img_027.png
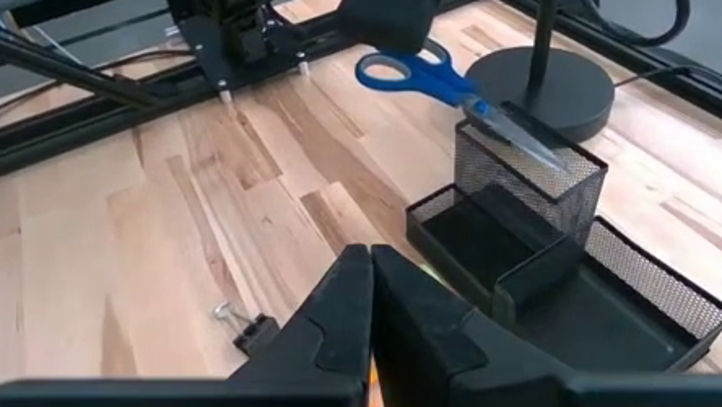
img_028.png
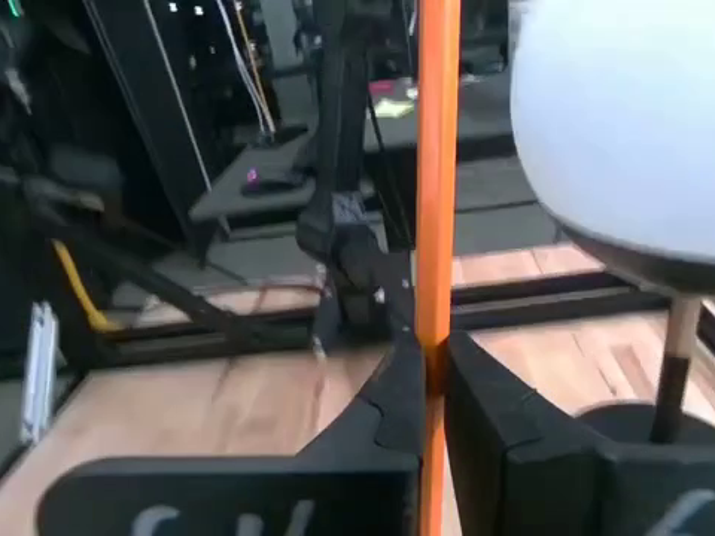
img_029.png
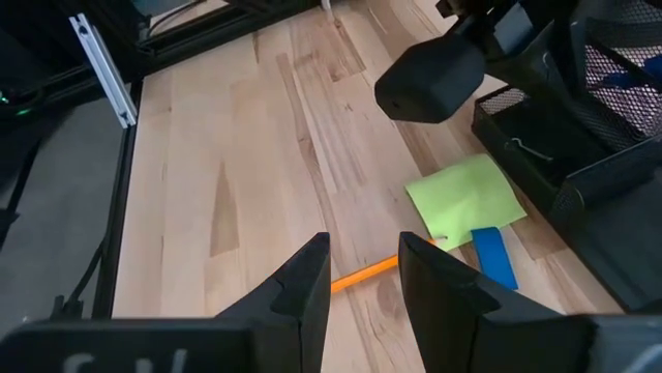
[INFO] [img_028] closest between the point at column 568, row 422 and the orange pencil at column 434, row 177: the point at column 568, row 422
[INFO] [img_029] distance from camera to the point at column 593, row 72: 9 in
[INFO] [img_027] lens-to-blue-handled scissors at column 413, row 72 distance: 17 in
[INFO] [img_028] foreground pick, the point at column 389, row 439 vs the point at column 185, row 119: the point at column 389, row 439
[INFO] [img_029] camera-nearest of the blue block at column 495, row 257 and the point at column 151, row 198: the blue block at column 495, row 257
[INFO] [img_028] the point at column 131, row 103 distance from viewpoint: 102 in
